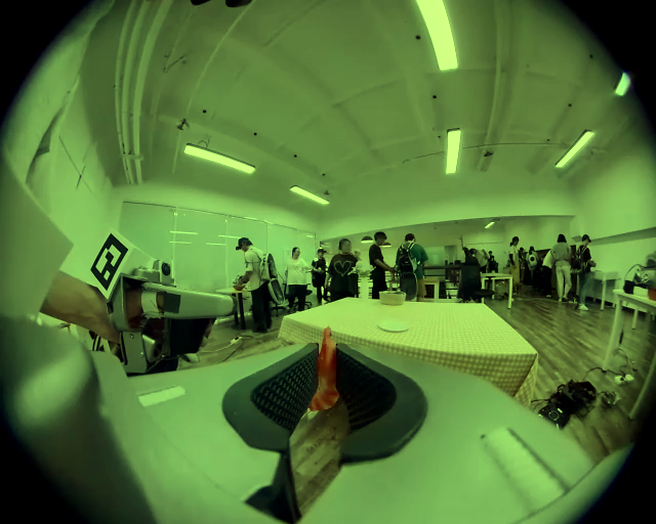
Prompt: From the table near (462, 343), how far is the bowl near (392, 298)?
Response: 2.3 feet

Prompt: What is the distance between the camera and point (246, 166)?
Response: 7.3 feet

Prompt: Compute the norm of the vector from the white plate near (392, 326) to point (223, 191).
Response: 13.3 feet

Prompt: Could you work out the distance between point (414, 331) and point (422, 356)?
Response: 0.6 feet

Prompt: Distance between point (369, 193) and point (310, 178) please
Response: 6.0 feet

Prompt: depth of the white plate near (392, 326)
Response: 2.2 feet

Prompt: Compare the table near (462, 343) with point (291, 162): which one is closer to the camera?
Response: the table near (462, 343)

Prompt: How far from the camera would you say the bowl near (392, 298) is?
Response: 3.7 feet

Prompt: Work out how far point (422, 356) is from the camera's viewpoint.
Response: 1.5 feet

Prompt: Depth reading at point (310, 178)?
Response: 12.9 feet

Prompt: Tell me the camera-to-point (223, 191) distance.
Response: 9.8 feet

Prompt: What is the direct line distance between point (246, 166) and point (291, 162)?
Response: 4.3 feet

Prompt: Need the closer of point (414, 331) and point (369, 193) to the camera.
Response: point (414, 331)

